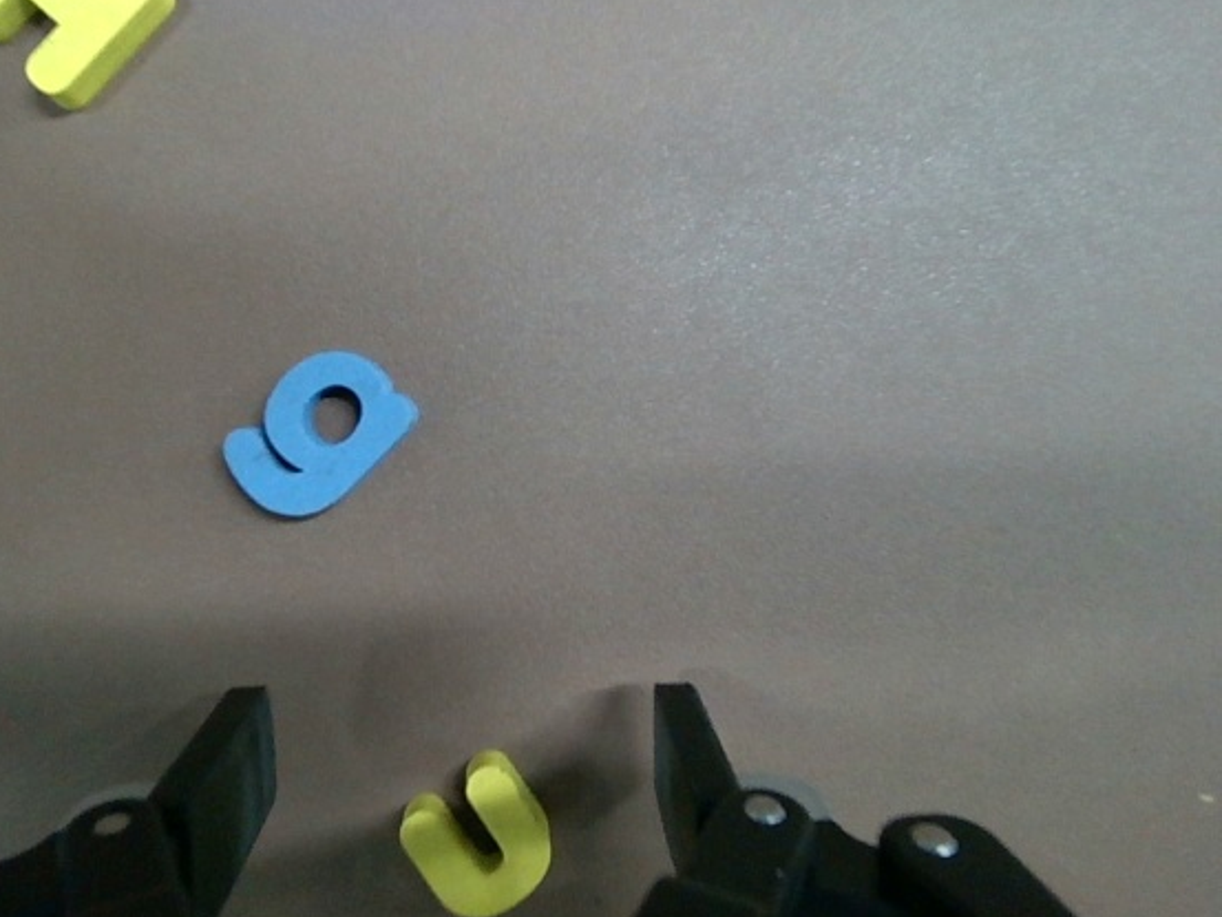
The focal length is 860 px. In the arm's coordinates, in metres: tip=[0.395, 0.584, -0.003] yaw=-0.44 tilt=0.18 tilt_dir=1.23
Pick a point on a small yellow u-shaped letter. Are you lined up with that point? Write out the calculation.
Small yellow u-shaped letter: at (520, 845)
Where the gripper would land: (463, 712)
Error right in the image: about 0.011 m
Error up in the image: about -0.021 m
Image right, in the arm's axes = (cos(yaw), sin(yaw)) = (cos(-0.44), sin(-0.44)) = (0.905, -0.426)
Image up, in the arm's axes = (-sin(yaw), cos(yaw)) = (0.426, 0.905)
Move = error right * image right + error up * image up = 0.011 * (0.905, -0.426) + (-0.021) * (0.426, 0.905) = (0.001, -0.024) m
New position = tip + move = (0.395, 0.584) + (0.001, -0.024) = (0.396, 0.560) m
Length of the move = sqrt(0.001^2 + (-0.024)^2) = 0.024 m
Lined up (within 0.02 m)? 0.024 >= 0.02, so no
